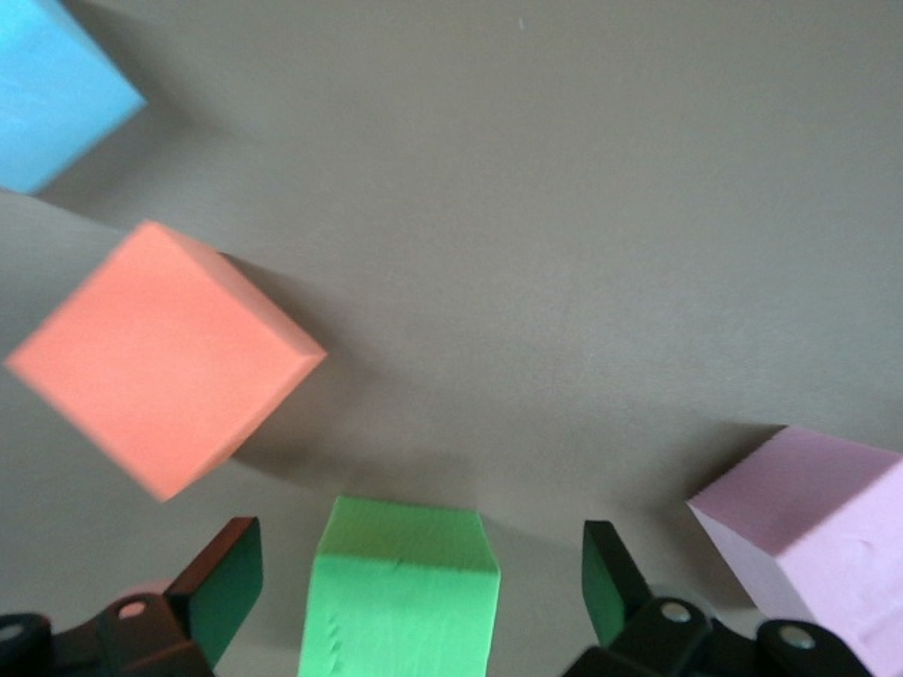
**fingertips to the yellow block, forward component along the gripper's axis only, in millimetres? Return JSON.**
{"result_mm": null}

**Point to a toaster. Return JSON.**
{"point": null}

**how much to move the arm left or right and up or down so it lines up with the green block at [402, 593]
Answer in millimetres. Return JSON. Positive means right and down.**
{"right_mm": -6, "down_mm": 16}

